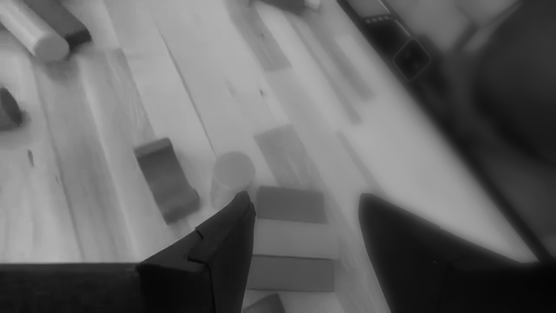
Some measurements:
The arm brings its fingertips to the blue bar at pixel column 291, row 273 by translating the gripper 0.2 cm to the left, 10.4 cm down and 8.1 cm forward.
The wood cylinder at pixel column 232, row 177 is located 9.8 cm from the end effector's fingertips.
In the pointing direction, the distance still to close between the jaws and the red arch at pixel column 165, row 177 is 11.7 cm.
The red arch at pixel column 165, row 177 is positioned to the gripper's left.
